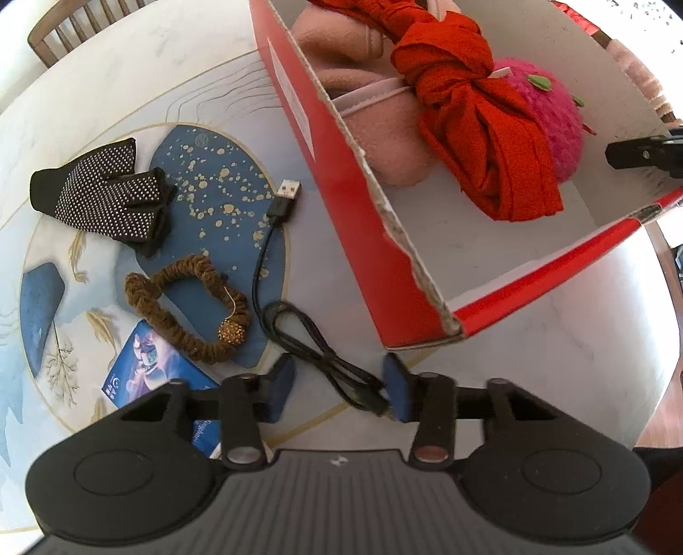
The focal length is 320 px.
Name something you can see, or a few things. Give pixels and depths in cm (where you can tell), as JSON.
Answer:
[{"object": "black USB cable", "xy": [299, 333]}, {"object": "blue card", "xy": [150, 367], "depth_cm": 14.1}, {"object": "table", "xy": [555, 342], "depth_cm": 17.8}, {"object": "studded black glove", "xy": [107, 192], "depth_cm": 18.4}, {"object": "brown scrunchie", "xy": [188, 308], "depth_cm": 17.6}]

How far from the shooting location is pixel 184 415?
0.256ft

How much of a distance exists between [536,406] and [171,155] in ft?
0.85

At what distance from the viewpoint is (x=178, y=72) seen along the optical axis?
22.8 cm

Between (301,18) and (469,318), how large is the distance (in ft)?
0.64

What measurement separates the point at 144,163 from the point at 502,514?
276 mm

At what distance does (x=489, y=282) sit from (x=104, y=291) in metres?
0.25

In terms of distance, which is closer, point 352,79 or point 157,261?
point 352,79

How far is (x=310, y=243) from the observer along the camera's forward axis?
188 millimetres

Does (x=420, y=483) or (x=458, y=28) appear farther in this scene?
(x=458, y=28)

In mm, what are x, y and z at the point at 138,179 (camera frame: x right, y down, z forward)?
(-139, -74, 184)

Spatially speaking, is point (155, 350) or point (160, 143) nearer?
point (155, 350)

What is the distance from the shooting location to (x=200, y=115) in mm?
213

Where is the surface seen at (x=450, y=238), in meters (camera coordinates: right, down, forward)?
(0.070, -0.029, 0.190)

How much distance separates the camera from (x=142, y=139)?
0.683 feet

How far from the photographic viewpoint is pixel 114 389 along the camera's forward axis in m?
0.14

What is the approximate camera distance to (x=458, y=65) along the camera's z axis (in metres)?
0.10

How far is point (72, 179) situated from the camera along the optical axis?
0.594 feet
